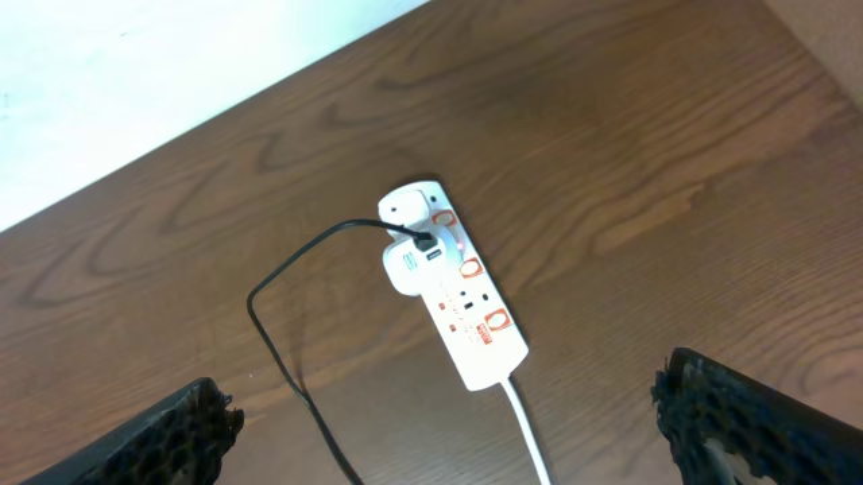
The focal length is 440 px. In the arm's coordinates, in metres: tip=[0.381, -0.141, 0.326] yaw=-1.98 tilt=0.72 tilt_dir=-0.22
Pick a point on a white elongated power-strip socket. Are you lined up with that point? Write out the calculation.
White elongated power-strip socket: at (483, 341)
Where the gripper would land if lowered vertically: (485, 372)
Gap right in the picture ~ -0.001 m
Gap up in the picture ~ 0.027 m
Picture right, in the arm's axes = (cos(yaw), sin(yaw)) = (cos(-1.98), sin(-1.98)) = (-0.398, -0.917)
Picture up, in the arm's axes = (-sin(yaw), cos(yaw)) = (0.917, -0.398)
Move = gap right * picture right + gap up * picture up = -0.001 * (-0.398, -0.917) + 0.027 * (0.917, -0.398) = (0.025, -0.010) m
Target = tip + move = (0.381, -0.141) + (0.025, -0.010) = (0.406, -0.151) m
Length of the move = sqrt(0.025**2 + (-0.010)**2) = 0.027 m
Lined up (within 0.02 m)? 0.027 >= 0.02, so no
